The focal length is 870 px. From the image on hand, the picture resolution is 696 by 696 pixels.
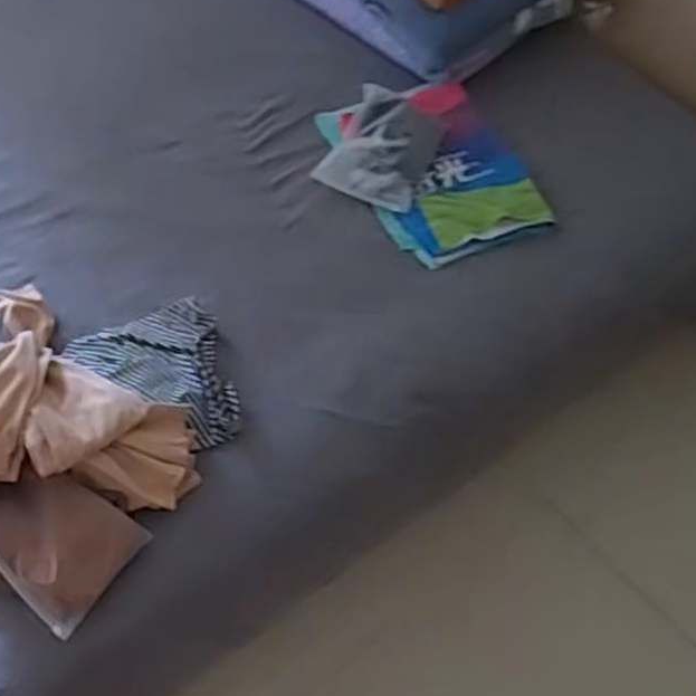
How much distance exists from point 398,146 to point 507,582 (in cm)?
88.8

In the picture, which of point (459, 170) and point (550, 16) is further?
point (550, 16)

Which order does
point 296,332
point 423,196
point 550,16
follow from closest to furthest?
1. point 296,332
2. point 423,196
3. point 550,16

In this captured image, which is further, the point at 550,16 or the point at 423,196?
the point at 550,16

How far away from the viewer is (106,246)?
137.4cm

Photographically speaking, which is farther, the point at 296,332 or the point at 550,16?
the point at 550,16

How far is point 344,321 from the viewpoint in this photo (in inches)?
52.74

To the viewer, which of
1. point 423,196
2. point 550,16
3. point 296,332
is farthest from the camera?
point 550,16

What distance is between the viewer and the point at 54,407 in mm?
1058

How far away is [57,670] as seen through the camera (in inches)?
37.97

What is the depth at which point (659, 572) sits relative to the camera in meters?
1.664

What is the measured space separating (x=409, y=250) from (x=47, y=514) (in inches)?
27.95

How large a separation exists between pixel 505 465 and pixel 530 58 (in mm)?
832

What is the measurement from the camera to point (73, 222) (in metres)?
1.386

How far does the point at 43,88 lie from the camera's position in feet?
4.977

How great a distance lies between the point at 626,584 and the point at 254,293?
0.916 meters

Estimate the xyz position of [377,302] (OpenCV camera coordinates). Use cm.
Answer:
(3.6, -6.5, 136.1)

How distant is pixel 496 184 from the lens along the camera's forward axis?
5.012 feet

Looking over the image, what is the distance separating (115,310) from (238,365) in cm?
21.2

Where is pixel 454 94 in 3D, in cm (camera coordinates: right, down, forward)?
(17.3, -43.9, 163.7)

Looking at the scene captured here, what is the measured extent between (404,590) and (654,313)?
2.542ft

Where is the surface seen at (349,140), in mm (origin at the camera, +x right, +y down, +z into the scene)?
(-9, -343, 1523)

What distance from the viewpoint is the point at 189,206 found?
1.452 meters
